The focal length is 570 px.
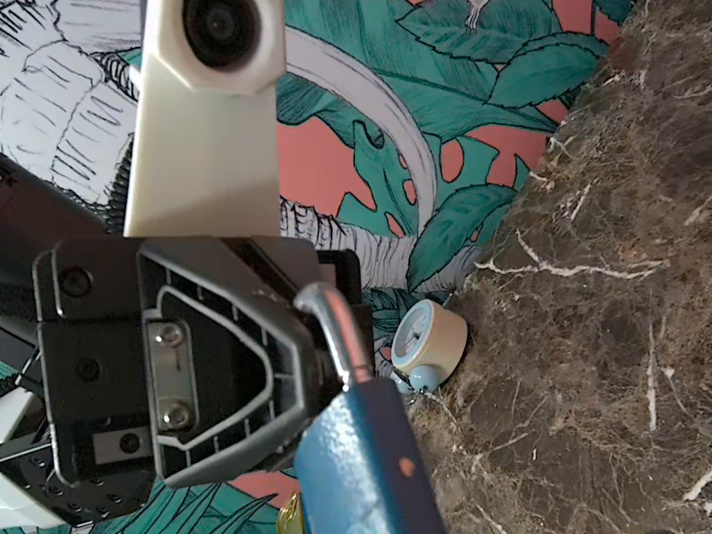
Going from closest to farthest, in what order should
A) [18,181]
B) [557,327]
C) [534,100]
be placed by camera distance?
1. [18,181]
2. [557,327]
3. [534,100]

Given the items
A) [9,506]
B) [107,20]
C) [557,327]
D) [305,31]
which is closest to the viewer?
[9,506]

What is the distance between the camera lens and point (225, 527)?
794 mm

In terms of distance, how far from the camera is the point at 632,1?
0.751 meters

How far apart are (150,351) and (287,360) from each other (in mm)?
64

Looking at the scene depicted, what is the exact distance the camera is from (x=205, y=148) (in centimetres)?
18.5

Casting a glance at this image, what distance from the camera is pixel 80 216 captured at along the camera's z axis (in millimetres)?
245

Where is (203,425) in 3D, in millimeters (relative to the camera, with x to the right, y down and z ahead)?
(-42, 42, 156)

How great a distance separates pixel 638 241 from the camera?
19.08 inches

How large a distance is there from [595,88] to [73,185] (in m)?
0.589

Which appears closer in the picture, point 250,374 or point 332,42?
point 250,374

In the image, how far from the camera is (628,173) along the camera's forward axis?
54.5 cm

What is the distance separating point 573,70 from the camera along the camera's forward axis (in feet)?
2.497

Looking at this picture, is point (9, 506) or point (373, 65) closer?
point (9, 506)

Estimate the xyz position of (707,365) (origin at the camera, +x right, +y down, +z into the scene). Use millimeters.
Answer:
(236, 63, 363)

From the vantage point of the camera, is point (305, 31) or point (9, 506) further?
point (305, 31)

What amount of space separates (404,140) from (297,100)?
0.438 feet

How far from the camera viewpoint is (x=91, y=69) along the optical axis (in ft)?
2.125

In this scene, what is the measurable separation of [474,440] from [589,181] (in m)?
0.275

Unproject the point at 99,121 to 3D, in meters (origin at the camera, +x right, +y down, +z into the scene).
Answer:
(-0.268, -0.135, 0.658)

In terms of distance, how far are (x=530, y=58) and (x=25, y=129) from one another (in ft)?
1.887

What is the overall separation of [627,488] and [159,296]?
342 mm

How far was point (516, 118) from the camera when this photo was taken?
2.485 feet
